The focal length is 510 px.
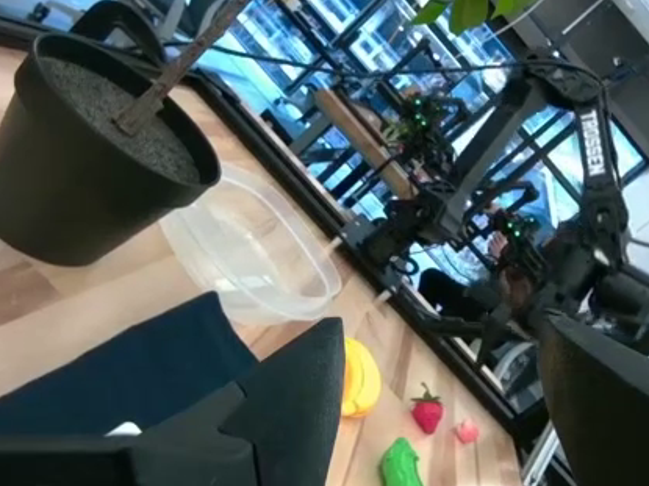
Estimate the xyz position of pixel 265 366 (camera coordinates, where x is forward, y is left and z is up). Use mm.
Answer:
(82, 9, -20)

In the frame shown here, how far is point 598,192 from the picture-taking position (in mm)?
587

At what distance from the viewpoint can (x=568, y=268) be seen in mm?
578

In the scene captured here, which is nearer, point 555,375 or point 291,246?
point 555,375

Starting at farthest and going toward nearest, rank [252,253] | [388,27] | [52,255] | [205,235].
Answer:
[388,27]
[252,253]
[205,235]
[52,255]

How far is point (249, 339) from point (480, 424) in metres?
0.431

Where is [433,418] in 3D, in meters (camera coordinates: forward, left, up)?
(0.544, -0.121, -0.193)

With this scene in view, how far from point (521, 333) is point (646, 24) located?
458.9cm

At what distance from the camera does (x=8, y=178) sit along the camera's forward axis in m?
0.298

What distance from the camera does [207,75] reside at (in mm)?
796

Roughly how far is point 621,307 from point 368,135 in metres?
1.845

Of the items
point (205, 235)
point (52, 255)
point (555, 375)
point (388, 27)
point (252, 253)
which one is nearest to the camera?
point (555, 375)

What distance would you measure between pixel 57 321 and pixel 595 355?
0.296m

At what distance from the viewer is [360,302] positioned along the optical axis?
673 mm

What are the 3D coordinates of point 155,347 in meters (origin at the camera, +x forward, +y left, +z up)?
(0.329, 0.104, -0.065)

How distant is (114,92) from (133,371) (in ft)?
0.593

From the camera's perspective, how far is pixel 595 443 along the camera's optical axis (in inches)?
2.98

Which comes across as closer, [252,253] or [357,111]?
[252,253]

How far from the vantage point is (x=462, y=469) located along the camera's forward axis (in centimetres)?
55.0

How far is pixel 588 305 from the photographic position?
56.9 centimetres

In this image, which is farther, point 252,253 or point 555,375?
point 252,253

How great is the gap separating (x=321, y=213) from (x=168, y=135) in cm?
43.4

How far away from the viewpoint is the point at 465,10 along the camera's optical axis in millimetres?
282
